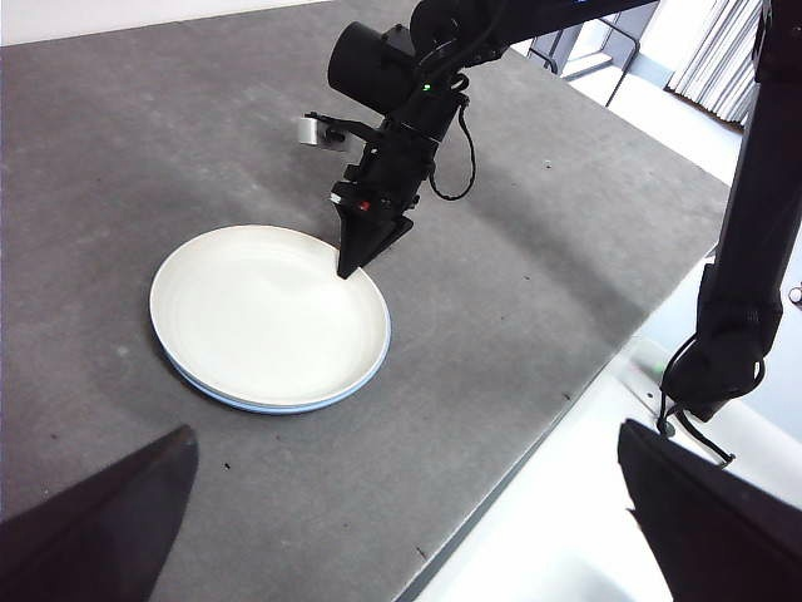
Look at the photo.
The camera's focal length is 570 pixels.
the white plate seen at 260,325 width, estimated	0.207 metres
